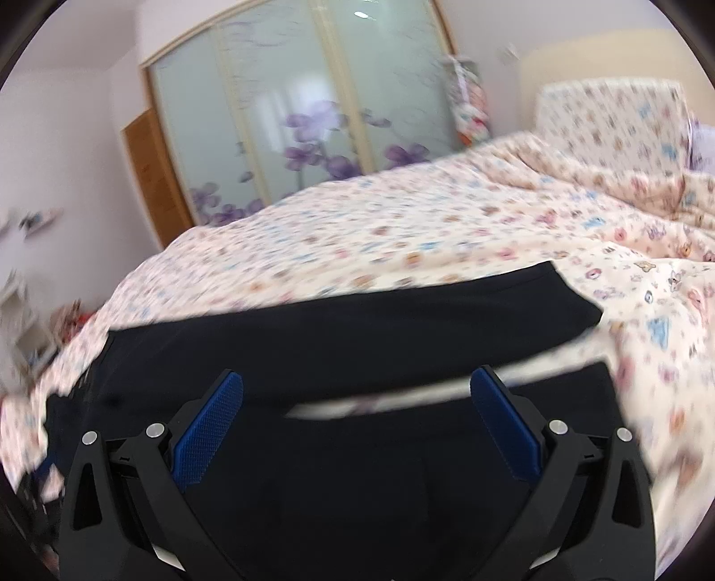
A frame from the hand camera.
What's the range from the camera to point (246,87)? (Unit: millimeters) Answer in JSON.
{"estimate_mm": 1585}
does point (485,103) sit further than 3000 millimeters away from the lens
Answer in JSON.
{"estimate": false}
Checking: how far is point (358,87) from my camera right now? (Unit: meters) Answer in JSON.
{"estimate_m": 1.642}
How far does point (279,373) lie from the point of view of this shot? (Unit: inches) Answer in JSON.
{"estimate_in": 11.1}
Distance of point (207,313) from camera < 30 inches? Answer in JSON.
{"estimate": true}
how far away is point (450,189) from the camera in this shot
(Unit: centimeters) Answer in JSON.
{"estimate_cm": 74.1}
